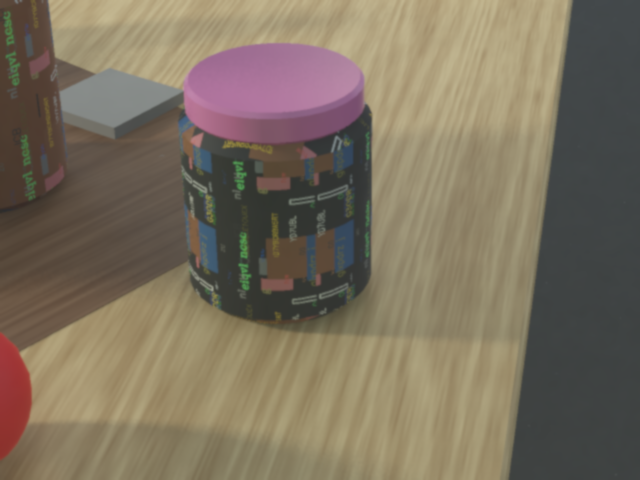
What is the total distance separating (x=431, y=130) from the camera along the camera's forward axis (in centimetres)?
79.0

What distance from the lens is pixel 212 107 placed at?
57.3cm

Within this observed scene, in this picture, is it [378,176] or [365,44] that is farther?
[365,44]

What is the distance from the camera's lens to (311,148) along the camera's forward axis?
574 mm

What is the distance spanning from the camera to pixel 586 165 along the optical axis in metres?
2.190

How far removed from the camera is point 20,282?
65.2 centimetres

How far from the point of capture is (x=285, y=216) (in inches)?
22.99

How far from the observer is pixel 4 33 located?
662 millimetres

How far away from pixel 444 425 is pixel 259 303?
4.15 inches

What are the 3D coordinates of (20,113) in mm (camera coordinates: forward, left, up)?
(686, 151, 64)

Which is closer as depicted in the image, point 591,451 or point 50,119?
point 50,119

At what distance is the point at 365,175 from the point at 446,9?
1.257 ft

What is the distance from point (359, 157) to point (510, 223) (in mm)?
133

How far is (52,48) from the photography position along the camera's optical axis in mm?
703

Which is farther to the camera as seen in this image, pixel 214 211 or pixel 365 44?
pixel 365 44

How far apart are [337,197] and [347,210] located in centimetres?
1.1

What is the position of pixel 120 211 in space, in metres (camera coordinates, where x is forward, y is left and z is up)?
(0.711, 0.104, 0.015)
